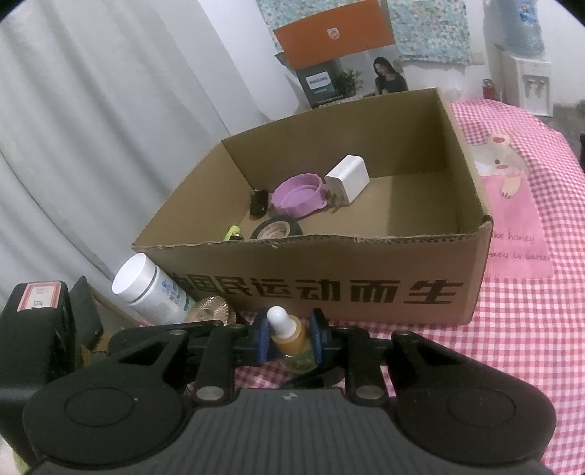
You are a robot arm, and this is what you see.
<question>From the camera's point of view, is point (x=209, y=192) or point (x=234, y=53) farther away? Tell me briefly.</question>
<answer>My answer is point (x=234, y=53).</answer>
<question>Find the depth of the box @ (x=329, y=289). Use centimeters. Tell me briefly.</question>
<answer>It's roughly 18.1 centimetres from the lens.</answer>
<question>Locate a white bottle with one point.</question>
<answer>(x=150, y=289)</answer>
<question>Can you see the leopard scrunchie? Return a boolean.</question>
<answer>false</answer>
